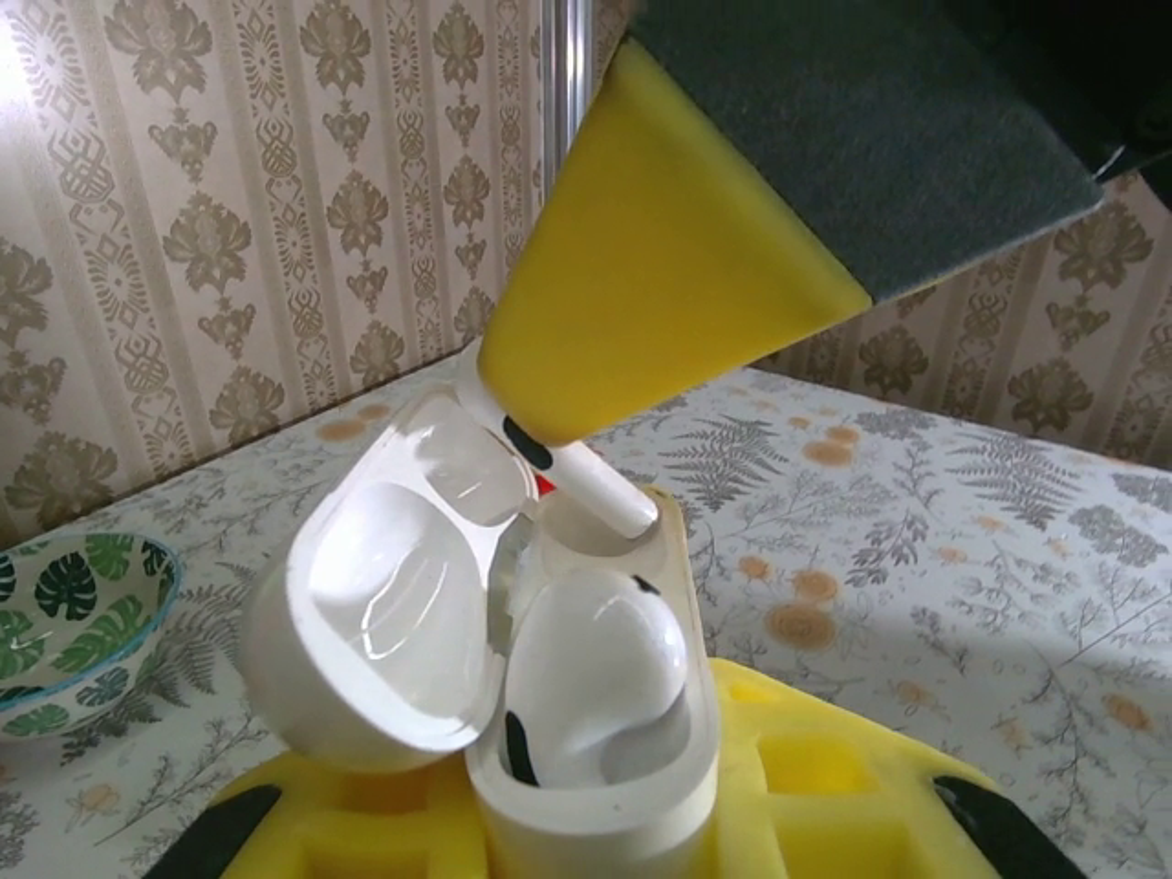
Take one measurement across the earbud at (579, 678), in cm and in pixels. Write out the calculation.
True size ~ 1.4 cm
Edges: (506, 678), (685, 678)
Apparent size = 685 - 506 = 179 px
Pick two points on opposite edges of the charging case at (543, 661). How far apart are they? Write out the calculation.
True size ~ 3.7 cm
Edges: (310, 516), (714, 767)
Apparent size = sqrt((714 - 310)**2 + (767 - 516)**2) = 476 px
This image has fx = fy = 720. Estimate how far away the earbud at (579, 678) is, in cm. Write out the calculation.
Depth = focal length * true size / apparent size = 720 * 1.4 / 179 = 5.6 cm
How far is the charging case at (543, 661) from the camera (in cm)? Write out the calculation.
Depth = focal length * true size / apparent size = 720 * 3.7 / 476 = 5.6 cm
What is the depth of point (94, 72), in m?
0.444
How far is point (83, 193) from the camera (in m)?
0.456
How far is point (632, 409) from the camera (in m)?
0.078
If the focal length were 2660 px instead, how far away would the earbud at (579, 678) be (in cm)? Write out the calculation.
Depth = focal length * true size / apparent size = 2660 * 1.4 / 179 = 20.8 cm
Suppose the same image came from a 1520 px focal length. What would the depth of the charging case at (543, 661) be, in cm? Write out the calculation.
Depth = focal length * true size / apparent size = 1520 * 3.7 / 476 = 11.8 cm
